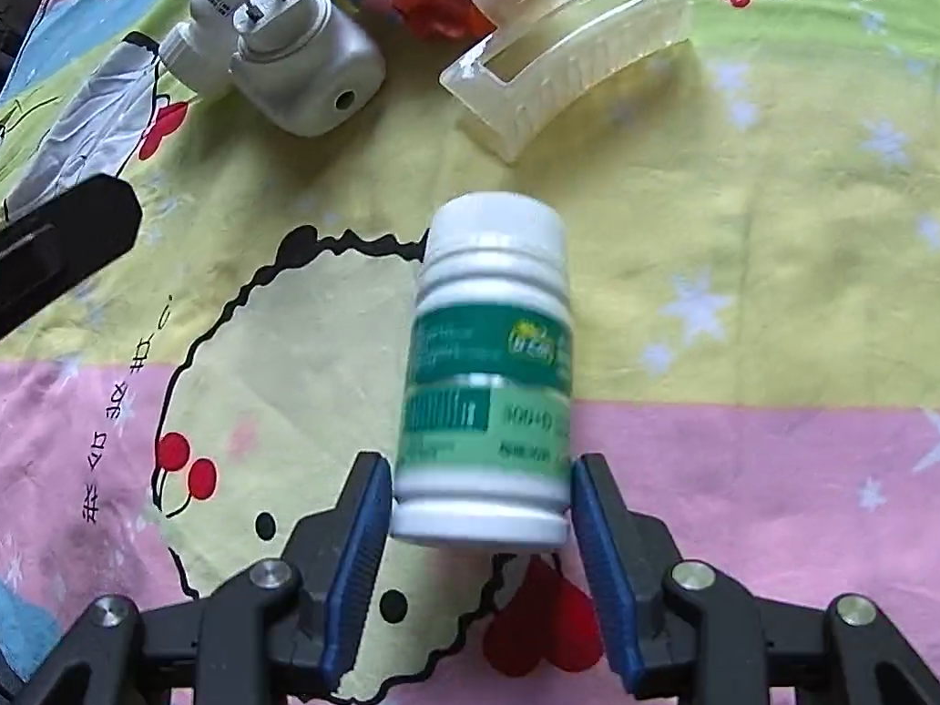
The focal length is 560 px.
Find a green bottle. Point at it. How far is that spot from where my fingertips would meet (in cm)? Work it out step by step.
Where the fingertips would meet: pixel (491, 482), depth ≈ 12.9 cm
Green bottle: pixel (486, 369), depth ≈ 10.8 cm
Ahead = object depth - fingertip depth = 10.8 - 12.9 = -2.1 cm
Right of the fingertips ≈ -0.1 cm
Down from the fingertips ≈ -2.9 cm
Straight-line distance = √(ahead² + right² + down²) = √((-2.1)² + (-0.1)² + (-2.9)²) = 3.6 cm
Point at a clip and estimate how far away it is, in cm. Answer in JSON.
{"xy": [568, 50], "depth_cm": 15.3}
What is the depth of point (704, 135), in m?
0.16
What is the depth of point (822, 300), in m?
0.13
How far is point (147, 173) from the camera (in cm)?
23.6
